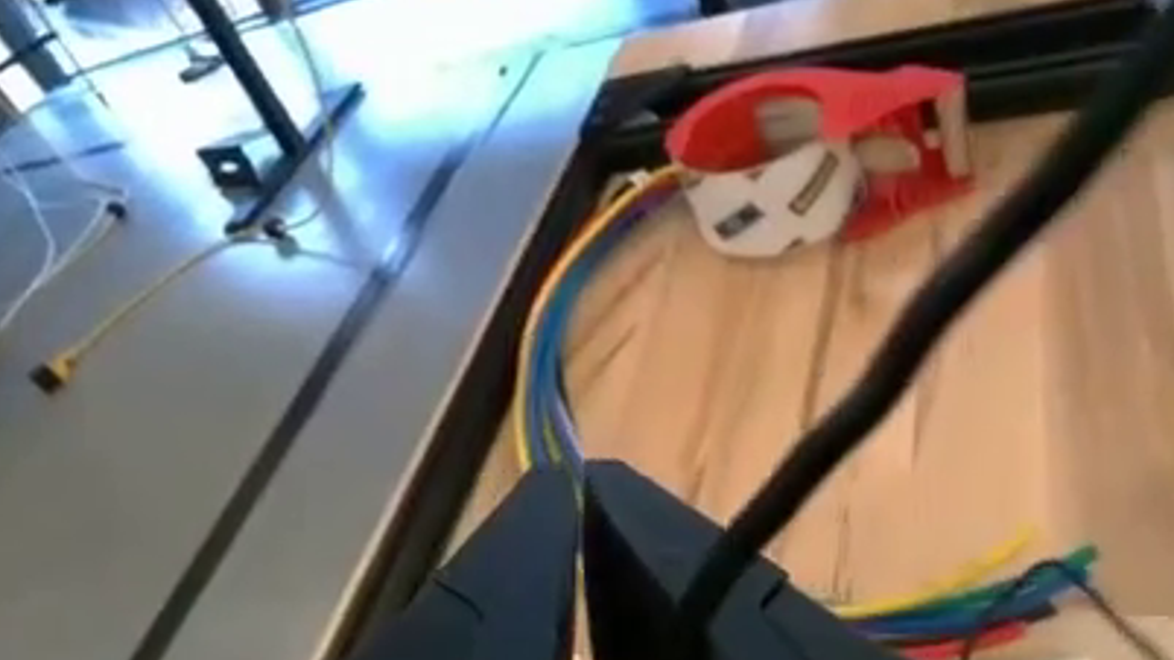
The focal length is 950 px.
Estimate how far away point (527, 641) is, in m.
0.065
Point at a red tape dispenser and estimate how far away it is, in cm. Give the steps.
Location: (822, 153)
Edge pixels: (685, 180), (966, 125)
Apparent size = √((966 − 685)² + (180 − 125)²) = 286 px
Actual size ≈ 12.8 cm
Depth = focal length × actual size / apparent size = 950 × 12.8 / 286 = 42.5 cm
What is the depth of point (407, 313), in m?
2.133
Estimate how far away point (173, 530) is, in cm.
189.0
